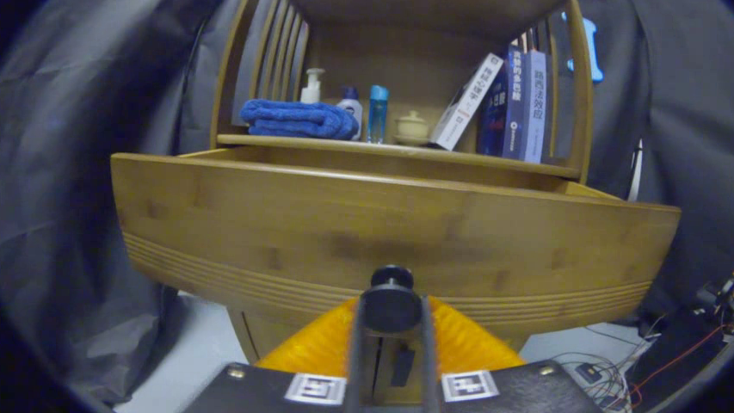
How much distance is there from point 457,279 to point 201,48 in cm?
95.3

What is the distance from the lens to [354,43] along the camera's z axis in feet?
2.072

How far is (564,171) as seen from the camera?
1.076ft

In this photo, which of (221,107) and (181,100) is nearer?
(221,107)

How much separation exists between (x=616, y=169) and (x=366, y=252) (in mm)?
1043

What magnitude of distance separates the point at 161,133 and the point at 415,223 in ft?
2.698

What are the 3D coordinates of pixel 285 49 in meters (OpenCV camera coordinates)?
(-0.189, -0.391, 0.511)

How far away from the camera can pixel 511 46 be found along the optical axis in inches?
16.75

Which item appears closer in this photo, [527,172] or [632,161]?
[527,172]

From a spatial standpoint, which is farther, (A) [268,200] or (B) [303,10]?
(B) [303,10]

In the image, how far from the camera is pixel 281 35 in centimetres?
47.0

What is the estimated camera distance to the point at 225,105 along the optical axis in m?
0.364

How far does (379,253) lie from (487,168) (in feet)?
0.838

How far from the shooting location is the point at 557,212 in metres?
0.152

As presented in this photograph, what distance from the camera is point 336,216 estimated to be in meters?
0.160

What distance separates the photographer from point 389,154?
34.6 cm

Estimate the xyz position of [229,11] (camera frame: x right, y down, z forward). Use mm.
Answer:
(-467, -703, 604)

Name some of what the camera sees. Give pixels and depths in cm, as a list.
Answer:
- wooden drawer [386, 233]: 16.1 cm
- folded blue towel [299, 118]: 39.2 cm
